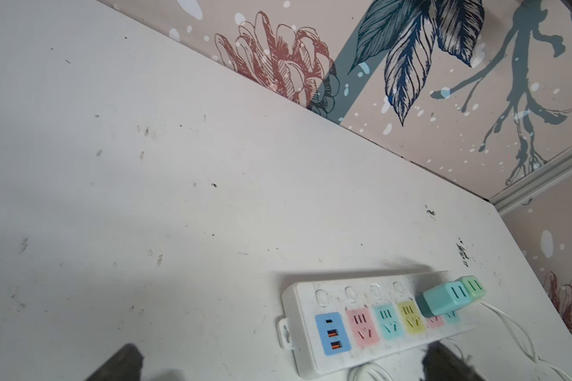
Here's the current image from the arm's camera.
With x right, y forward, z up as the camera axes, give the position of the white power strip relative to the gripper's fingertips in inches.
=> (2.8, 8.0, -3.0)
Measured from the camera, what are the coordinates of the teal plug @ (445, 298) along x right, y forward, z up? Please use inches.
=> (7.6, 13.4, -4.7)
